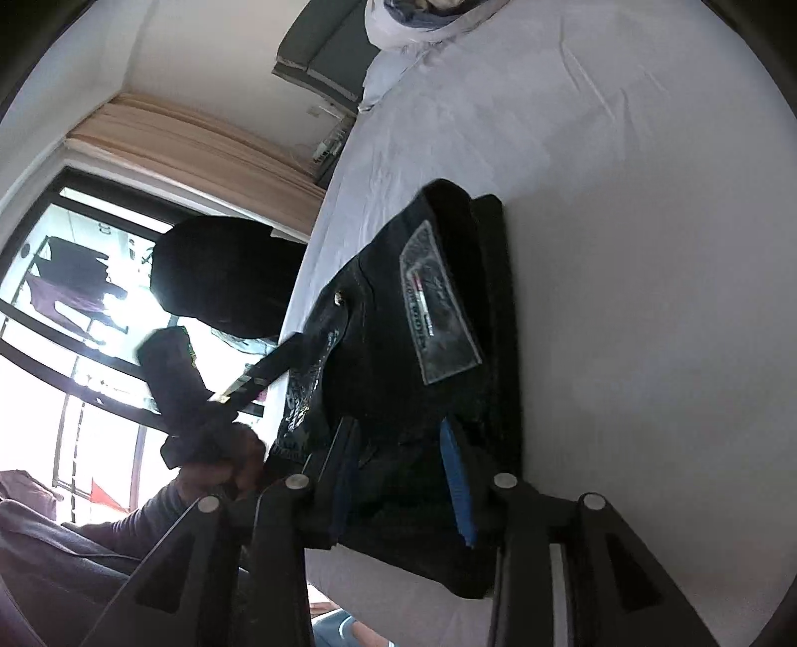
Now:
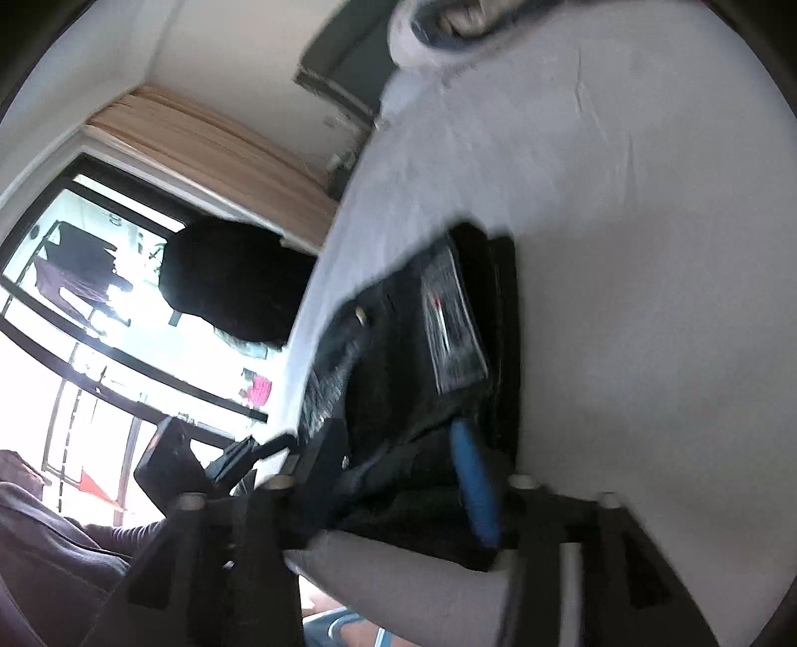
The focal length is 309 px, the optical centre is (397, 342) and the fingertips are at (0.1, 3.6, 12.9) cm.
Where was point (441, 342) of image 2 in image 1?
[423, 325]
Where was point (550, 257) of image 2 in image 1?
[541, 225]
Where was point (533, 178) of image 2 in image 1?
[520, 144]
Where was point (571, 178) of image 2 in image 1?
[561, 140]
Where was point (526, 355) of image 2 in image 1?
[521, 342]
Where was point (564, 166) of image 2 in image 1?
[552, 128]
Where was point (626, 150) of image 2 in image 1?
[621, 106]
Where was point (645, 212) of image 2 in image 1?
[646, 169]
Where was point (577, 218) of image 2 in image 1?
[569, 180]
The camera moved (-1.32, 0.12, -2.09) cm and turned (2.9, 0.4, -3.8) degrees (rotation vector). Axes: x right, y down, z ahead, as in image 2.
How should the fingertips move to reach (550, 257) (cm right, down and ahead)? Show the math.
In image 1: (541, 225)
Lens distortion: too large to triangulate
Depth ≈ 18.9 cm
Right of the camera ≈ 10.6 cm
Down from the camera ≈ -5.9 cm
From the fingertips = (right, down, depth) − fingertips = (10.6, -5.9, 18.9) − (0.1, 3.6, 12.9) = (10.5, -9.5, 6.0) cm
Between the fingers? no
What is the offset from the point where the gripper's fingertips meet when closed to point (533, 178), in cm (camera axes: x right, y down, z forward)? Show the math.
In image 1: (520, 144)
Lens distortion: too large to triangulate
Depth ≈ 23.5 cm
Right of the camera ≈ 12.5 cm
Down from the camera ≈ -15.1 cm
From the fingertips = (right, down, depth) − fingertips = (12.5, -15.1, 23.5) − (0.1, 3.6, 12.9) = (12.4, -18.7, 10.6) cm
Between the fingers? no
